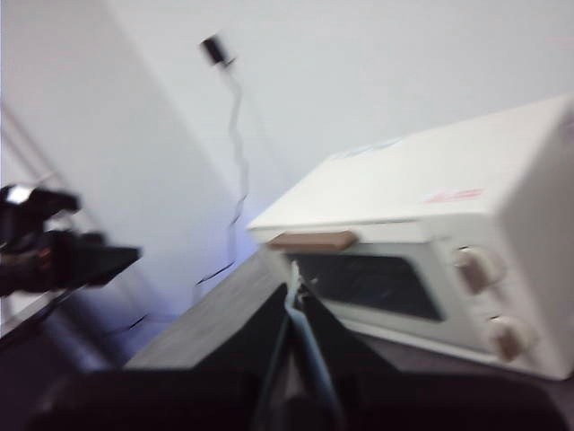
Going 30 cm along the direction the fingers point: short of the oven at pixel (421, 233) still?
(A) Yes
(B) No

B

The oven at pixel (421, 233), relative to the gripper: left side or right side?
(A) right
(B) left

A

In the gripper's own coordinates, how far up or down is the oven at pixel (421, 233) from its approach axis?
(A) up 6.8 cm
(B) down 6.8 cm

B

